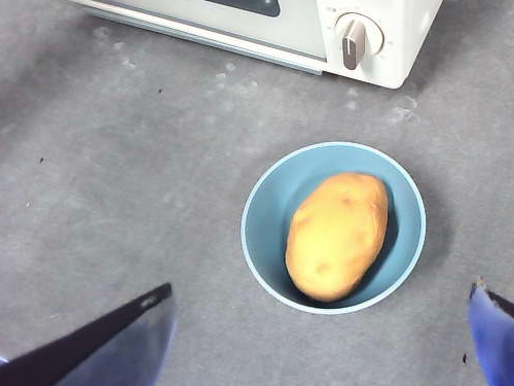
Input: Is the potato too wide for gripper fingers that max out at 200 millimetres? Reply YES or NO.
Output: NO
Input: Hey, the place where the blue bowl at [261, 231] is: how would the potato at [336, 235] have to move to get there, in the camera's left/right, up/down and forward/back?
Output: 52 millimetres to the left; 1 millimetre up; 31 millimetres forward
